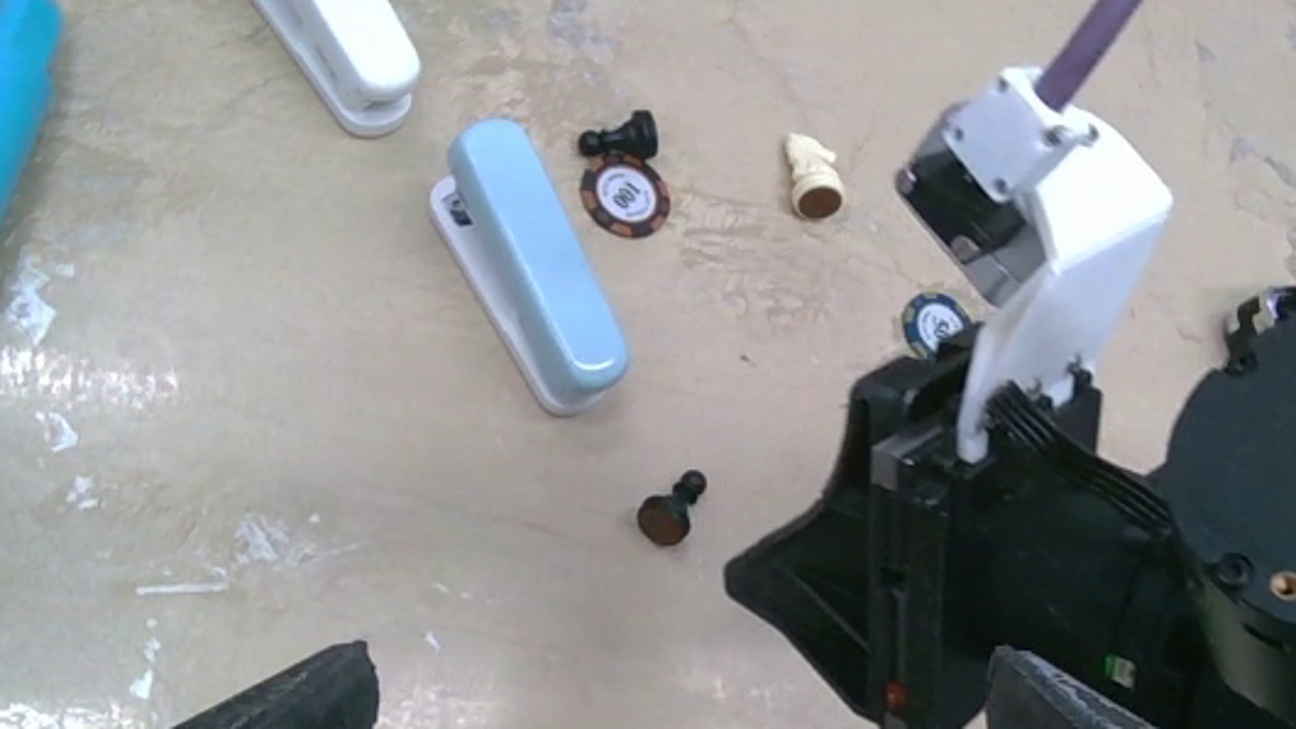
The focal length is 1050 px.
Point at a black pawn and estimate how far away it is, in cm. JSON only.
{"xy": [666, 510], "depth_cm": 39.9}
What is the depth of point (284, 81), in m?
0.405
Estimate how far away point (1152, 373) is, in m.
0.561
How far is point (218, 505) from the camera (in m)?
0.351
